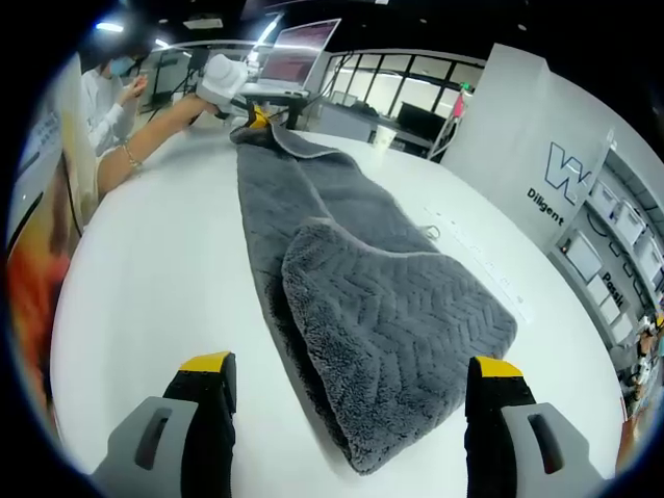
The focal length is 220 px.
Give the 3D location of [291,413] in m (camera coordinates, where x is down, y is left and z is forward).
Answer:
(0.099, 0.026, 0.105)

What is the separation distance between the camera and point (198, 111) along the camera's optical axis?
0.256m

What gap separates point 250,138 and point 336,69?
248.13 inches

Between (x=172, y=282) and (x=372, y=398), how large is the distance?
17.0 cm

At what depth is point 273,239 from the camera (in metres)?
0.208

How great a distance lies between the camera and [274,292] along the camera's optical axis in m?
0.165

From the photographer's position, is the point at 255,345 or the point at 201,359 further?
the point at 255,345

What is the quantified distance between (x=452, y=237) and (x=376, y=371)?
31.7 cm

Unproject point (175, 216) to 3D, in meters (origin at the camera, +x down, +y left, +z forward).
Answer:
(-0.038, 0.178, 0.203)

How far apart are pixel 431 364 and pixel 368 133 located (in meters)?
2.314

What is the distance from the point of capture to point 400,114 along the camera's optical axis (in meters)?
3.183

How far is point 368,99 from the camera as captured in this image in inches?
160.35

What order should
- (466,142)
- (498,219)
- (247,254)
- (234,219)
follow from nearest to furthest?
(247,254) → (234,219) → (498,219) → (466,142)

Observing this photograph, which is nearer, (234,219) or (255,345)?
(255,345)

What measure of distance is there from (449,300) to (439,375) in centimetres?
10.2

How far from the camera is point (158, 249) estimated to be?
16.5 cm

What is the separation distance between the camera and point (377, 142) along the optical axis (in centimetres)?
70.1

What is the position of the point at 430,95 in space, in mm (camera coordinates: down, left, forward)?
(-2726, -1665, 2876)

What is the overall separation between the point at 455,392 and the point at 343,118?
2.634 m

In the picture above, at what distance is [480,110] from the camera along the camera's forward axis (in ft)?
5.819

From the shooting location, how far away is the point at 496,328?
7.22 inches

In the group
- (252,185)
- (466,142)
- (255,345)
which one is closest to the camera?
(255,345)

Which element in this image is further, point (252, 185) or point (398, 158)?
point (398, 158)
